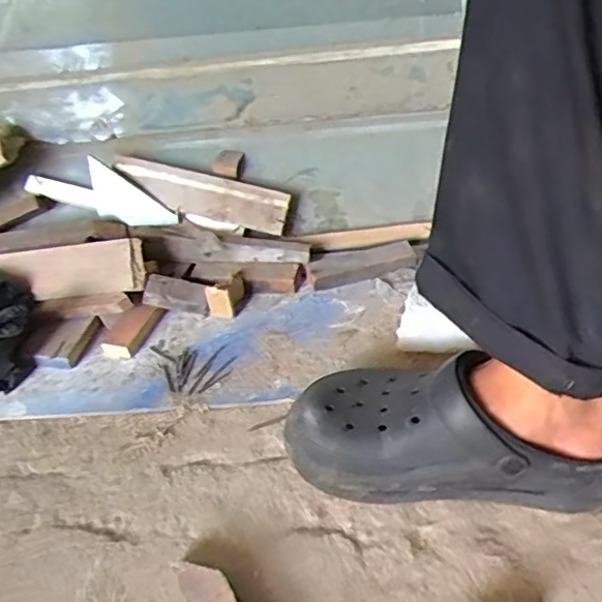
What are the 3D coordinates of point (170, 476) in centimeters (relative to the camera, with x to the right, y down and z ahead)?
(-11.7, 15.6, 56.1)

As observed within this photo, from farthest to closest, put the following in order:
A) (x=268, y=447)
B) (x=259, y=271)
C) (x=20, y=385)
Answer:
(x=259, y=271) → (x=20, y=385) → (x=268, y=447)

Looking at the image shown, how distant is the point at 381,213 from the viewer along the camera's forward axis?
76.0 centimetres

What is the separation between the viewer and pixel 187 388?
62.1cm

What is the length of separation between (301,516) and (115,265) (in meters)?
0.338

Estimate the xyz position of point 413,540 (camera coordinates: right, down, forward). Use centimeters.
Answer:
(8.9, 19.0, 49.9)

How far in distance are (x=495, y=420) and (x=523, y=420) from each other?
0.020 meters

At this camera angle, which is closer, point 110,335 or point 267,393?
point 267,393

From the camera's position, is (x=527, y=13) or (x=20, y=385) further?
(x=20, y=385)

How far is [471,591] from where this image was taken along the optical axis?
1.531 feet

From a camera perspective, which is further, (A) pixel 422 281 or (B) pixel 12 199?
(B) pixel 12 199

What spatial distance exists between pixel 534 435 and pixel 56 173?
60.9 centimetres

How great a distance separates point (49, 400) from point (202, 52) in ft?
1.439

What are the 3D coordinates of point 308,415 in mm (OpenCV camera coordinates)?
(6, 92, 507)

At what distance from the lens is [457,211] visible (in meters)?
0.454

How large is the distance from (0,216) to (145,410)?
31.6 cm

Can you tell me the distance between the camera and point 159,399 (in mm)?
616

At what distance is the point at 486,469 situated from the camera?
47.1 centimetres

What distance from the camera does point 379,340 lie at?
0.647 metres

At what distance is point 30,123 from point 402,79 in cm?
45.9

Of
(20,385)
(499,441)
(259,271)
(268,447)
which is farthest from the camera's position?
(259,271)

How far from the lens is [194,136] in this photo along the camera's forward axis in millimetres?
765

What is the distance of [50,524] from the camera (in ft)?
1.753
